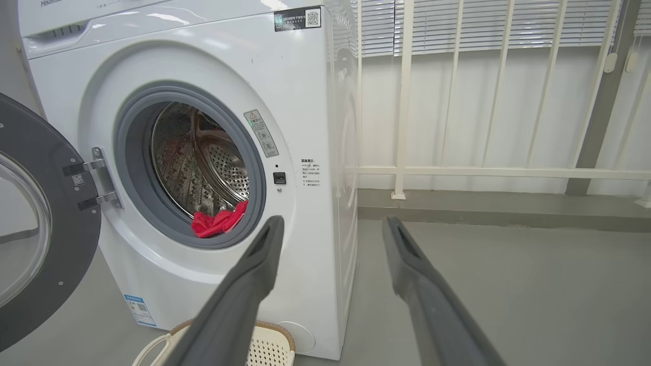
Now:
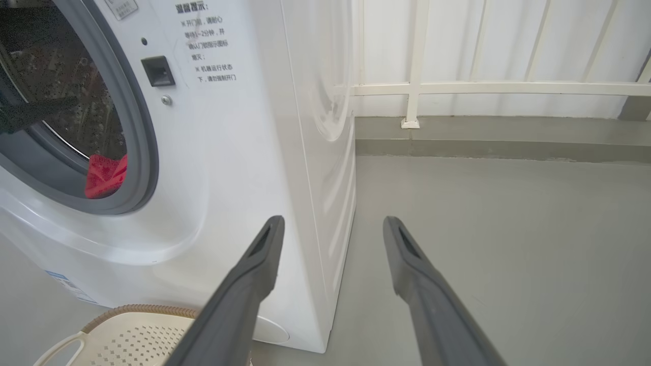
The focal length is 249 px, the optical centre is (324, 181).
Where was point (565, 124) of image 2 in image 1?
[519, 199]
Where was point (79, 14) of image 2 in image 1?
[248, 152]
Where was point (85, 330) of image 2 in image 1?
[172, 333]
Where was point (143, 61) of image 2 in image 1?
[274, 173]
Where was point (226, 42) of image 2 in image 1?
[318, 173]
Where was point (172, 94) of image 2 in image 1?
[282, 187]
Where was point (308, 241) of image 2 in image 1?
[337, 265]
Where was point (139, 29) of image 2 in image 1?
[275, 161]
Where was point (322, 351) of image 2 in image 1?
[338, 358]
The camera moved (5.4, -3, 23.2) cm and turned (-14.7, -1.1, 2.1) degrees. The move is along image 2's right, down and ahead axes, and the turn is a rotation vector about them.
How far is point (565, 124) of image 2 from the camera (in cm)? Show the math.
Same point in image 1: (519, 199)
Lens distortion: too large to triangulate
Depth by eye ≈ 86.2 cm
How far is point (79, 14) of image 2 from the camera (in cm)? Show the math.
Same point in image 1: (248, 152)
Lens distortion: too large to triangulate
Depth by eye ≈ 17.0 cm
